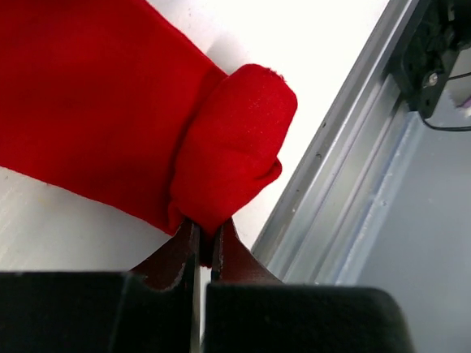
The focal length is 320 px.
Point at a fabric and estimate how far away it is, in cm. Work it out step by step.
Position in the image: (93, 100)
Opposite edges: (77, 193), (151, 7)
Apparent span = √((151 - 77)² + (193 - 7)²) = 200 px
Actual span ≈ 8.3 cm
Distance = focal length · actual span / apparent span = 320 · 8.3 / 200 = 13.3 cm
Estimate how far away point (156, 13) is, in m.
0.134
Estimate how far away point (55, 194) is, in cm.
12.6
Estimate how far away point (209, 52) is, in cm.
15.8
